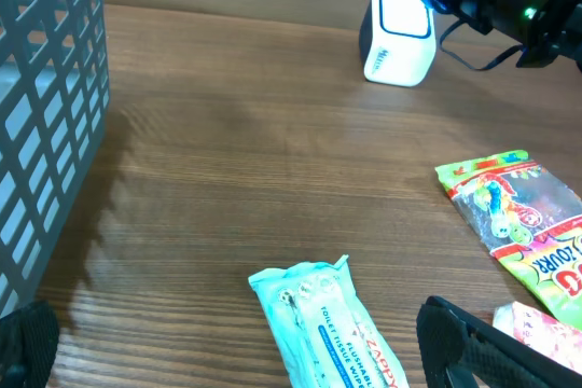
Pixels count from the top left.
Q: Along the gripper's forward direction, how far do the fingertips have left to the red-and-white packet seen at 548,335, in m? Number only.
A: 0.115
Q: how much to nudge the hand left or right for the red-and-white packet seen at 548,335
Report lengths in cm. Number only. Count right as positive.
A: 22.9
